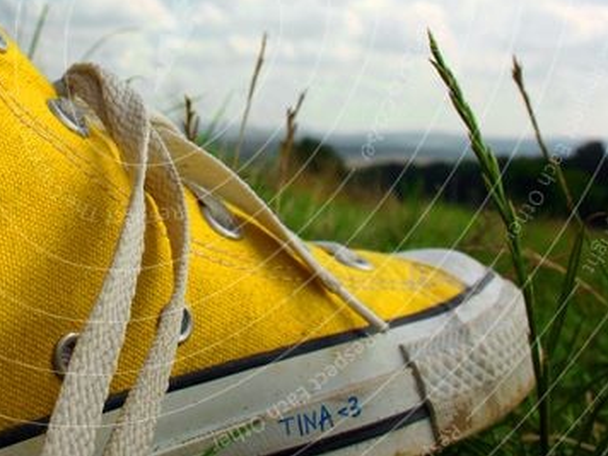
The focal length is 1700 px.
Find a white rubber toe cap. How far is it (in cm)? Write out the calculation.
Location: (450, 263)
Opposite edges: (398, 251), (484, 274)
Span in the image = sqrt((484 - 398)**2 + (274 - 251)**2) = 89 px
Real span ~ 2.3 cm
Distance from the camera = focal length * real span / span in the image = 1700 * 2.3 / 89 = 43.9 cm
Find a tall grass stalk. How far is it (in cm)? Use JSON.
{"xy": [514, 250], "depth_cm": 34.6}
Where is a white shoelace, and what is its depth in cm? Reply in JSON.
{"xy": [76, 424], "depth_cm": 31.5}
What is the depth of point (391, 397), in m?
0.372
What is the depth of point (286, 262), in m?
0.385
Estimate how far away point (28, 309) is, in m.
0.330
